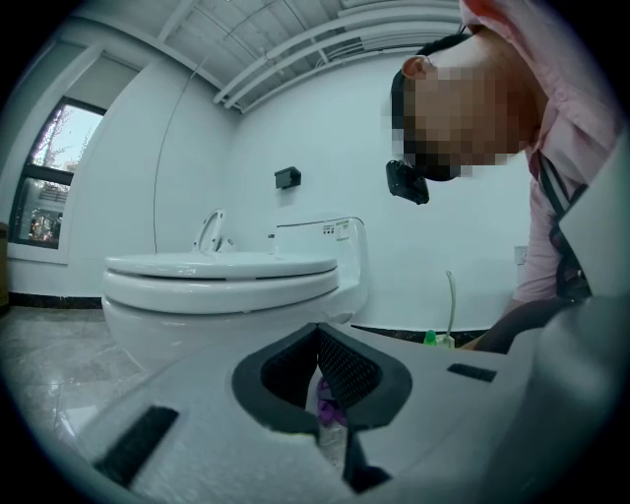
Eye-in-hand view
Q1. Of the two, the surface at (380, 290) and the surface at (236, 201), which one is farther back? Answer in a sentence.
A1. I'd go with the surface at (236, 201).

Q2. Which is closer to where the photo was taken from, the surface at (212, 193) or the toilet located at (221, 286)? Answer in a sentence.
A2. Pretty sure it's the toilet located at (221, 286).

Q3. Find the distance between the surface at (287, 128) and the toilet located at (221, 286). Answer in cm. Round it. Tell me briefly.
A3. approx 158cm

Q4. So how far is the surface at (290, 222) from the surface at (311, 122)? Answer in cm. Round it. Tell me briefly.
A4. 106cm

Q5. What's the depth of the surface at (311, 122) in this frame? Answer in cm. Round it. Answer in a sentence.
A5. I'd say 104cm.

Q6. If I drew a straight line from the surface at (236, 201) to the surface at (350, 253), how long would it be? Answer in cm. Round it. Answer in a sentence.
A6. It comes to 136cm.

